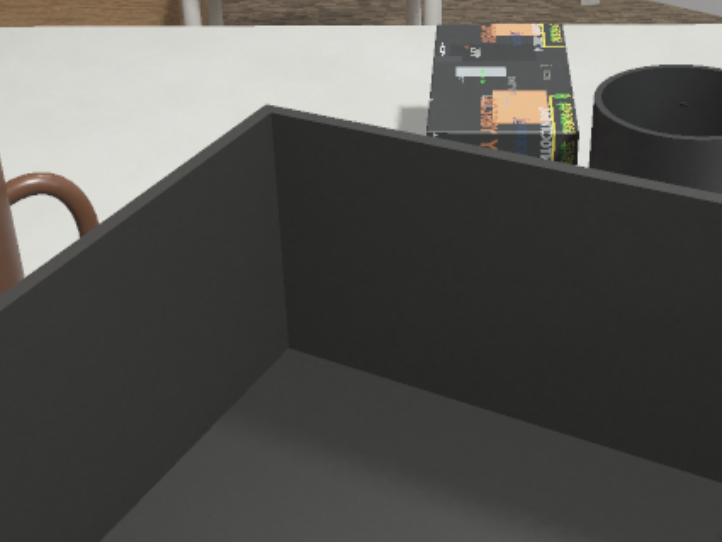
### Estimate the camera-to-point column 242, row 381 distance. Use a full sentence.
In camera coordinates, point column 242, row 381 has a depth of 50.5 centimetres.

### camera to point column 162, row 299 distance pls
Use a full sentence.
The distance from the camera to point column 162, row 299 is 43.6 centimetres.

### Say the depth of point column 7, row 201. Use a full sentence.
Along the camera's viewing axis, point column 7, row 201 is 48.7 centimetres out.

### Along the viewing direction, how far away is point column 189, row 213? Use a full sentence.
Measured from the camera, point column 189, row 213 is 43.8 centimetres away.

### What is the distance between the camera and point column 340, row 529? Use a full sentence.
The depth of point column 340, row 529 is 44.1 centimetres.

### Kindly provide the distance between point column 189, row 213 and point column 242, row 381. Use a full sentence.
Measured in 3D, the distance from point column 189, row 213 to point column 242, row 381 is 9.7 centimetres.

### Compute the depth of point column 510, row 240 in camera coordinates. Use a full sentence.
Looking through the camera, point column 510, row 240 is about 44.9 centimetres away.

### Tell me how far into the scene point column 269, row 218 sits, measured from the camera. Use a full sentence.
In camera coordinates, point column 269, row 218 has a depth of 49.3 centimetres.

